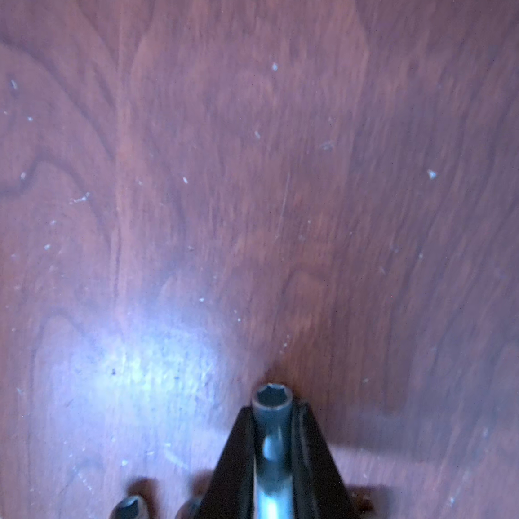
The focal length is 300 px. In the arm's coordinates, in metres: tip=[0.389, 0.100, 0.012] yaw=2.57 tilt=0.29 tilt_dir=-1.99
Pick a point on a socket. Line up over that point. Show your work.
Socket: at (271, 436)
Going straight down, the gripper lands at: (282, 426)
Offset right in the image: about -0.003 m
Offset up in the image: about 0.004 m
Image right, in the arm's axes = (cos(yaw), sin(yaw)) = (cos(2.57), sin(2.57)) = (-0.841, 0.541)
Image up, in the arm's axes = (-sin(yaw), cos(yaw)) = (-0.541, -0.841)
Move = offset right * image right + offset up * image up = -0.003 * (-0.841, 0.541) + 0.004 * (-0.541, -0.841) = (0.000, -0.005) m
Goal = tip + move = (0.389, 0.100) + (0.000, -0.005) = (0.389, 0.095) m
Length of the move = sqrt(0.000^2 + (-0.005)^2) = 0.005 m
Lined up before moving (within 0.02 m)? 0.005 < 0.02, so yes
